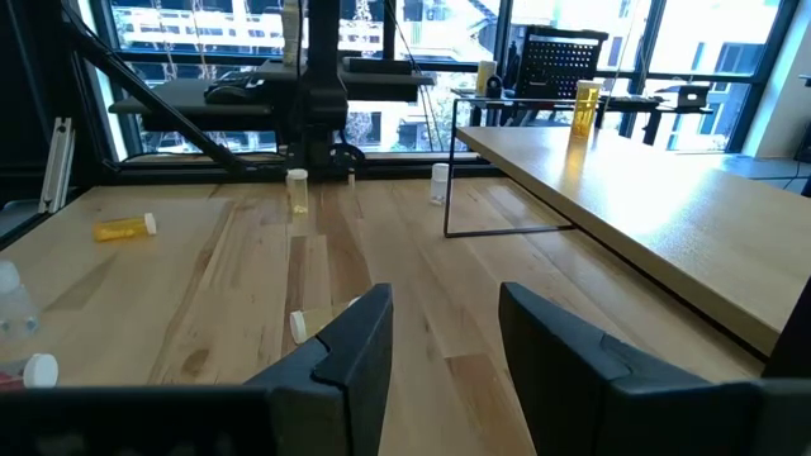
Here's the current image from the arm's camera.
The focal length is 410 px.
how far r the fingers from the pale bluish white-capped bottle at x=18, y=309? 39.8 cm
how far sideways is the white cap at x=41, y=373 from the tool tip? 27.0 cm left
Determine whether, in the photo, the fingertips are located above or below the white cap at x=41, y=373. above
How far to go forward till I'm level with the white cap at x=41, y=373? 13.2 cm
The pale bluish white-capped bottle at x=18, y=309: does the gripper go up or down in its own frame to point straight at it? down
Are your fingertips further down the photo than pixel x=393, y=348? no
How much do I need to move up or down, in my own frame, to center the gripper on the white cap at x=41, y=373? 13.7 cm down
